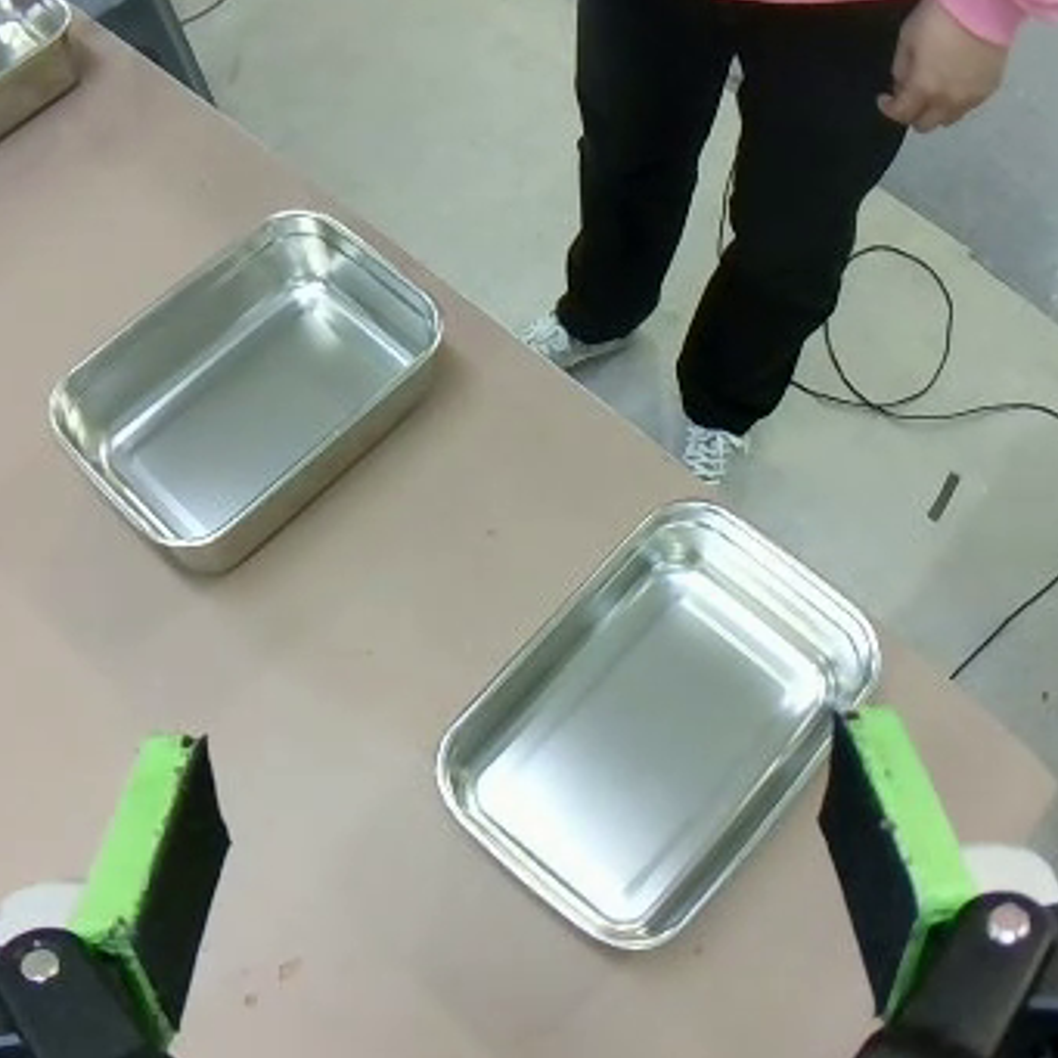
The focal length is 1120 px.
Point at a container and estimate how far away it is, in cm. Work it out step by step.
Pixel: (653, 730)
Opposite edges: (520, 876), (804, 572)
Size in the image = √((804 − 520)² + (876 − 572)²) = 416 px
Actual size ≈ 18.0 cm
Depth = focal length × actual size ÷ size in the image = 1120 × 18.0 ÷ 416 = 48.5 cm
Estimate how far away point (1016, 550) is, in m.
1.45
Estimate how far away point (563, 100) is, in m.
1.91
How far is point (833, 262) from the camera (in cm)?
111.7
